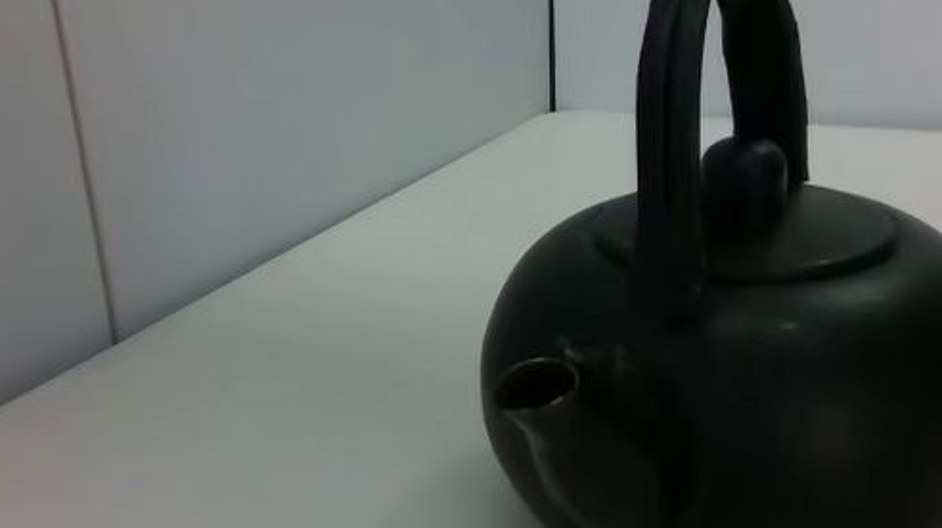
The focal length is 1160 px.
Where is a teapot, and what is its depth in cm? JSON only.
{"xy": [741, 364], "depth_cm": 25.8}
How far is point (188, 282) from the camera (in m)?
0.519
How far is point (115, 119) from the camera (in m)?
0.468
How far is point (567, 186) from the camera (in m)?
0.632
